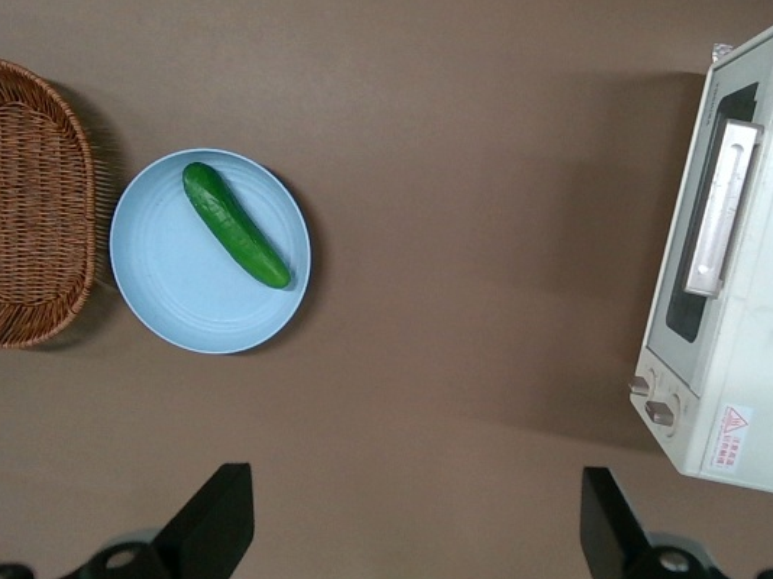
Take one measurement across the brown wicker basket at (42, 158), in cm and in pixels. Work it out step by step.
Real size ≈ 28.2 cm
Opposite edges: (44, 81), (44, 339)
Size in pixels = 339 - 81 = 258 px
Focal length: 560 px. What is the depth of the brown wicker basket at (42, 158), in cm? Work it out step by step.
Distance = focal length × real size / size in pixels = 560 × 28.2 / 258 = 61.2 cm
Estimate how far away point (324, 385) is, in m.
0.655
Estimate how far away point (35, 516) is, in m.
0.694
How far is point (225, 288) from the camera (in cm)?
63.7
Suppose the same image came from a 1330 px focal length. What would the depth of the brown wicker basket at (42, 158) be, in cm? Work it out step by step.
Distance = focal length × real size / size in pixels = 1330 × 28.2 / 258 = 145.4 cm
